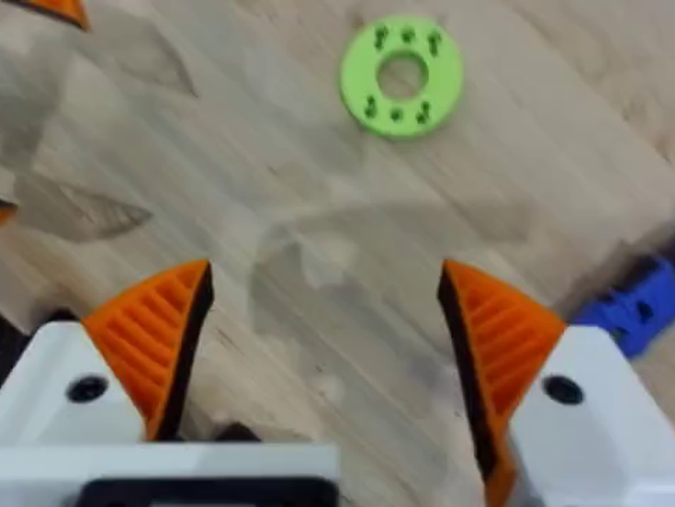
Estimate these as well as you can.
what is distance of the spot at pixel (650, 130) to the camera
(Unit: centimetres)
approx. 40.5 centimetres
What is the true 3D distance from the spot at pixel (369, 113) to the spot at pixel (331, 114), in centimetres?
approx. 3.0 centimetres
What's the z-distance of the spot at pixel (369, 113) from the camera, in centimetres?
approx. 38.7 centimetres
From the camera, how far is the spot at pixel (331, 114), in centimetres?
approx. 39.7 centimetres
